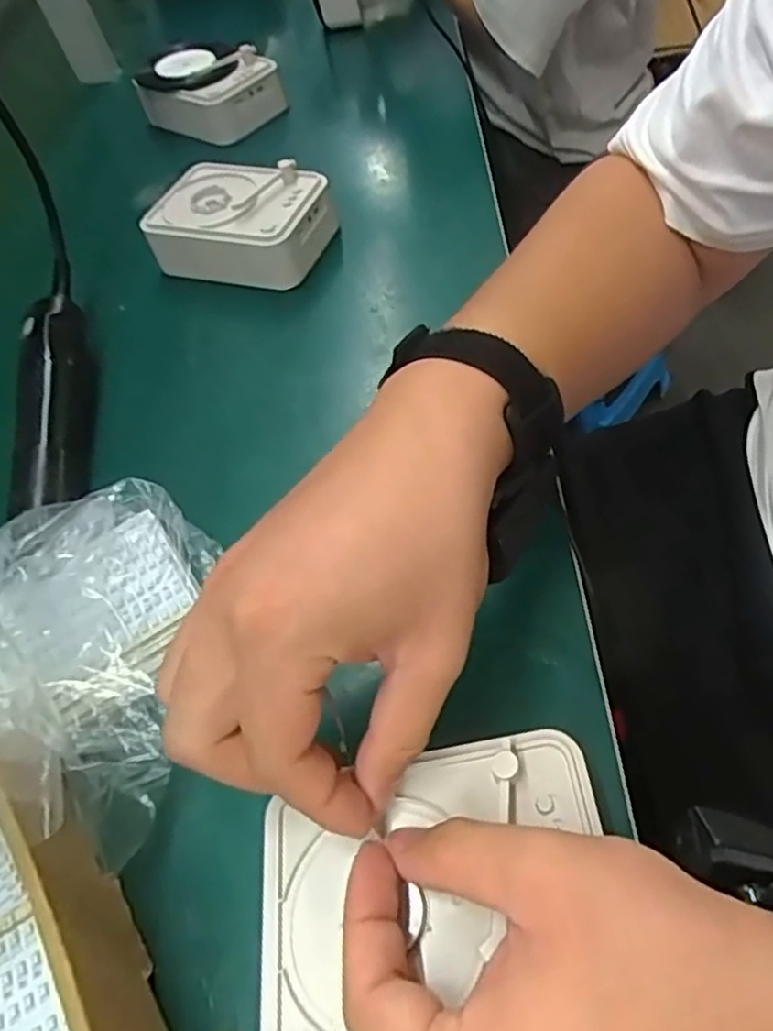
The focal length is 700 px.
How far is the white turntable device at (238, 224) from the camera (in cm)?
56.3
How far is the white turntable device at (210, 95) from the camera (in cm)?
71.6
